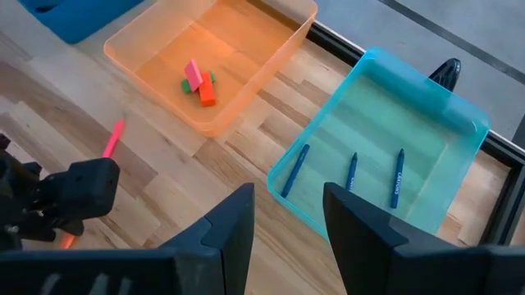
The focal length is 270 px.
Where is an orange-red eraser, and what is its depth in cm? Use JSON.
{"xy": [207, 93], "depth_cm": 38.7}
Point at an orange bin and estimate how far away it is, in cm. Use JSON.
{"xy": [241, 36], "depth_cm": 44.1}
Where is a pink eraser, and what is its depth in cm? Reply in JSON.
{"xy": [194, 76], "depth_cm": 38.5}
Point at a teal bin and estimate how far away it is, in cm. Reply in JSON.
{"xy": [390, 111], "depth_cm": 41.2}
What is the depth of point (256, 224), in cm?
34.3
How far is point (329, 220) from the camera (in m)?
0.098
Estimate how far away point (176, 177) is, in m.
0.356
